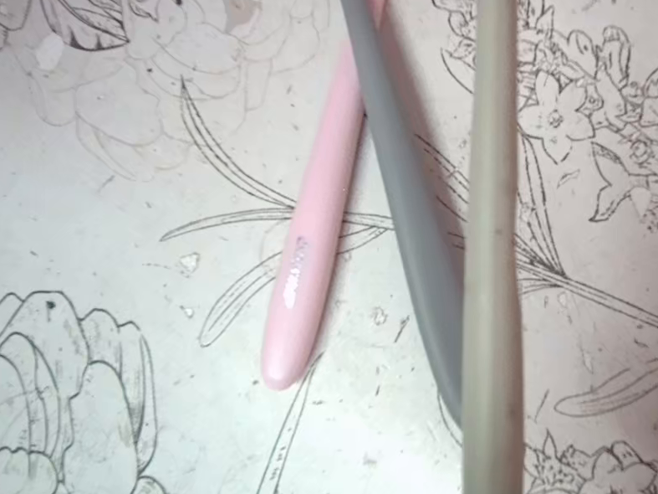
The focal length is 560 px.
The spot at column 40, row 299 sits 8.6 inches from the camera.
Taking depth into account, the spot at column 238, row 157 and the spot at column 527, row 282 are 3.8 inches apart.
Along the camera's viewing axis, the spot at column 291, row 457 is 6.9 inches out.
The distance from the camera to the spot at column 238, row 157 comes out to 7.4 inches.
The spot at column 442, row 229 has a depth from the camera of 6.1 inches.
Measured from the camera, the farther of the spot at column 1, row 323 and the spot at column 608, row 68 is the spot at column 1, row 323.
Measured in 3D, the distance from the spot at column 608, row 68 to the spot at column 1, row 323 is 8.2 inches.
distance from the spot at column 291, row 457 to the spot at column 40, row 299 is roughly 3.9 inches
